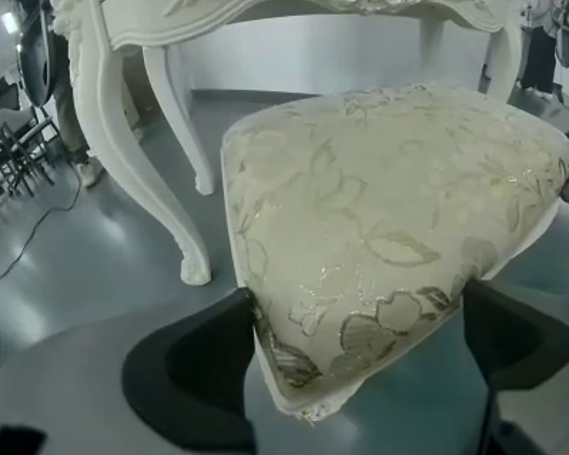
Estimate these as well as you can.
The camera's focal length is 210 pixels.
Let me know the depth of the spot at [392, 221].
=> Roughly 9.6 centimeters
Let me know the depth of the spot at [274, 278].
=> Roughly 10.6 centimeters
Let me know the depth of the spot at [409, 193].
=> Roughly 9.9 centimeters
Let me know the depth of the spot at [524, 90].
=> Roughly 112.4 centimeters
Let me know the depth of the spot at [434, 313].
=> Roughly 8.3 centimeters
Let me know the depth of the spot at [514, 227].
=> Roughly 7.7 centimeters
